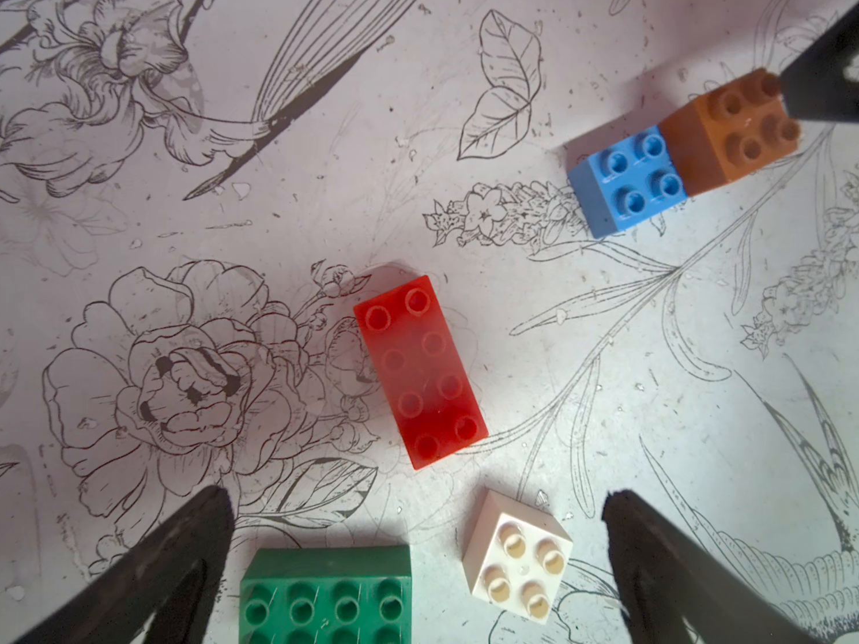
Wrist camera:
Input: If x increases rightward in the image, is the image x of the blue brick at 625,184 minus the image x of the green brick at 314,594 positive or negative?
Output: positive
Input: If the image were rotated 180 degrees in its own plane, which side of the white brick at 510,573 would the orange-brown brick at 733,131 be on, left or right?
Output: left
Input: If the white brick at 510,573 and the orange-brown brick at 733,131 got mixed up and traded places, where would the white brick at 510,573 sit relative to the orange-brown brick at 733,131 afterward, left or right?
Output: right
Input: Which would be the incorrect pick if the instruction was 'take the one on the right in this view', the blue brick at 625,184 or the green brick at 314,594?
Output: the green brick
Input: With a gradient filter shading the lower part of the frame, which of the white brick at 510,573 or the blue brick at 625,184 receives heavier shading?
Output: the white brick
